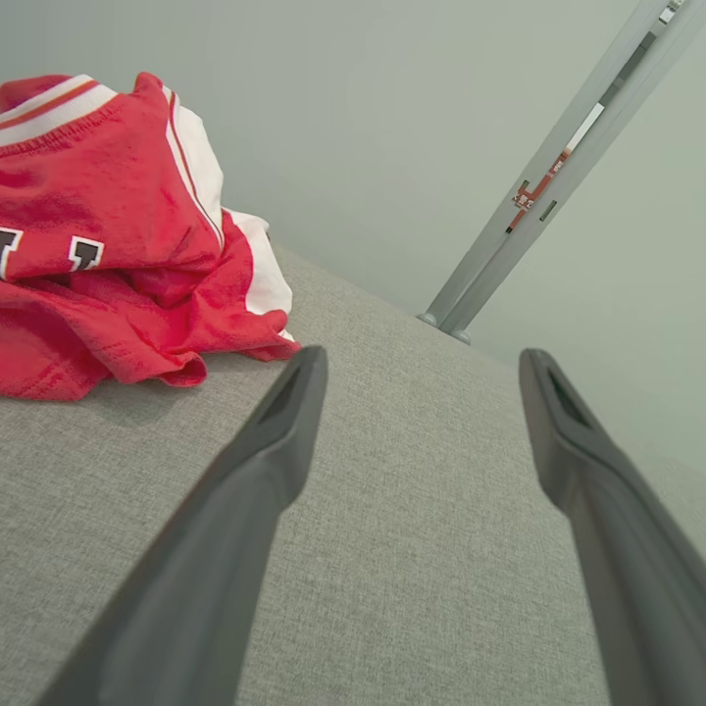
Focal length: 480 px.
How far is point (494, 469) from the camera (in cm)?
34.4
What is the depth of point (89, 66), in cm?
62.1
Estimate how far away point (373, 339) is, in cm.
39.6
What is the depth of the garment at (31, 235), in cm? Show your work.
Actual span ≈ 14.8 cm
Edge pixels: (14, 82), (51, 398)
Span in pixels = √((51 - 14)² + (398 - 82)²) = 318 px
Distance = focal length · actual span / span in pixels = 480 · 14.8 / 318 = 22.3 cm
